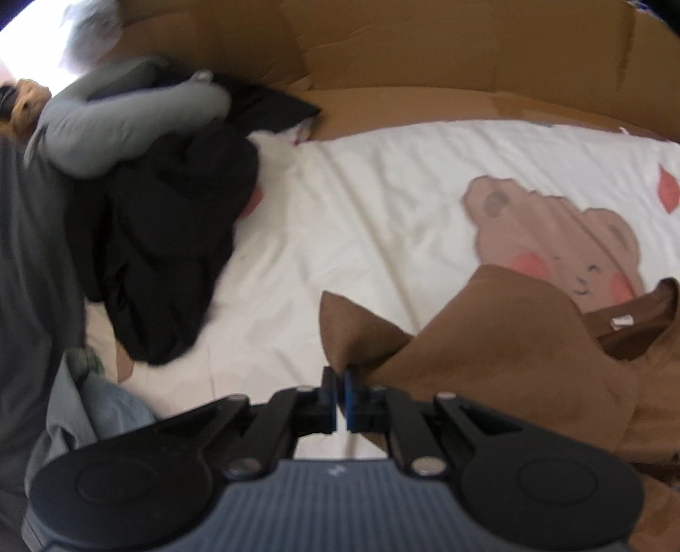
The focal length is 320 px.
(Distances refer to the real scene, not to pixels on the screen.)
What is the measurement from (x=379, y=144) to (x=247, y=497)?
348 mm

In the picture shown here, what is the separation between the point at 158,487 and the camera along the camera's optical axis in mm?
47

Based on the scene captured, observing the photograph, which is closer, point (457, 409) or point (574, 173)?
point (457, 409)

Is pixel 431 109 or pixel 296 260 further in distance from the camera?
pixel 431 109

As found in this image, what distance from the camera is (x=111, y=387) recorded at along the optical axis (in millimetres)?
281

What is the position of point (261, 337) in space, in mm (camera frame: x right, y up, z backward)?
(-68, -33, -270)

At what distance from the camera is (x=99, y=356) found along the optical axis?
12.58 inches

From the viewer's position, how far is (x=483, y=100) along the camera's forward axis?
13.56 inches

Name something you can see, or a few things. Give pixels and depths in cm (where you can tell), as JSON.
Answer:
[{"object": "white tag", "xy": [620, 322]}, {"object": "brown shirt", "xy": [502, 364]}, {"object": "white printed bedsheet", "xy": [374, 221], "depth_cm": 28.6}]

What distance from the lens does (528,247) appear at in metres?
0.24

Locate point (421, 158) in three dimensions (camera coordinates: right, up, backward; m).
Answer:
(0.087, 0.149, -0.301)

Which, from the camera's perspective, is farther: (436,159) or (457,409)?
(436,159)

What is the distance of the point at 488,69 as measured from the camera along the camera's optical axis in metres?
0.32

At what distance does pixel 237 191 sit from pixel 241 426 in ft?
0.81

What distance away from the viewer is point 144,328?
286mm

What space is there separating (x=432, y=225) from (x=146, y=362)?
32.5 cm

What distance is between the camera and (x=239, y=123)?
0.34m

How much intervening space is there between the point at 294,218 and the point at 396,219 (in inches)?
3.96
